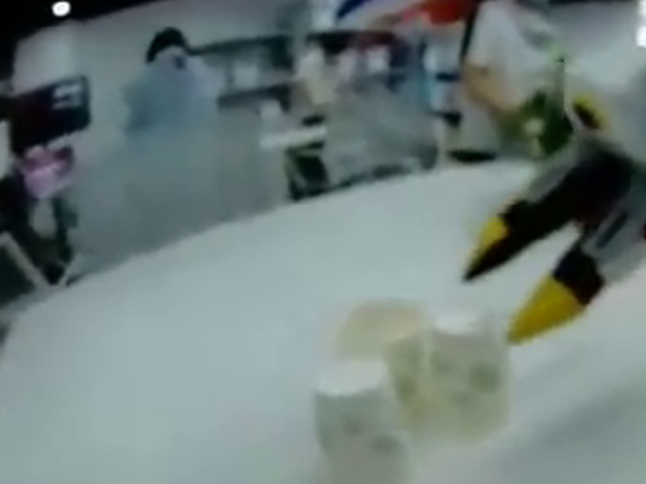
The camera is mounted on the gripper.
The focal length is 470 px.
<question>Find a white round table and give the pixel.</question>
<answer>(192, 391)</answer>
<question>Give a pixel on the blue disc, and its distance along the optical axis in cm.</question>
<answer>The camera can't see the blue disc from here.</answer>
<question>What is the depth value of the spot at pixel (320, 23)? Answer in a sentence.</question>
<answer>In this image, the depth of the spot at pixel (320, 23) is roughly 494.6 cm.</answer>
